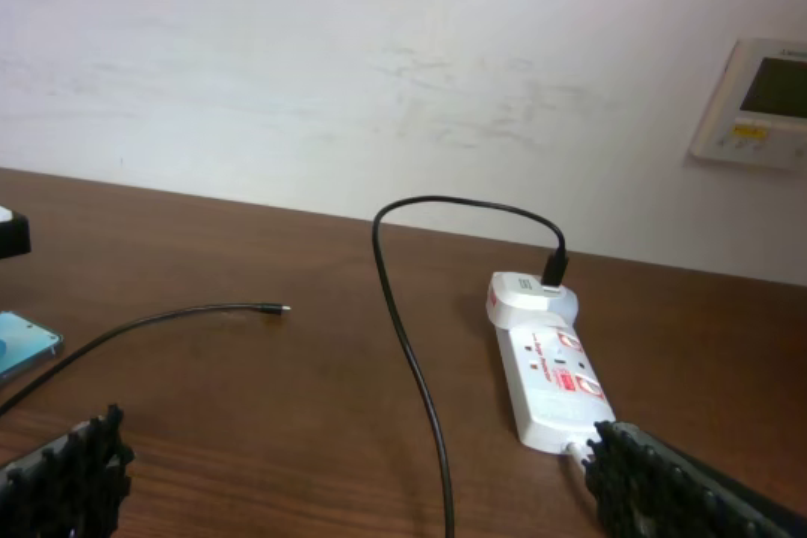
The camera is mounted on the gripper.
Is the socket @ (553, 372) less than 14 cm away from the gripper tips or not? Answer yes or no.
no

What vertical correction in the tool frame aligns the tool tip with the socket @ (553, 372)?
down 14.6 cm

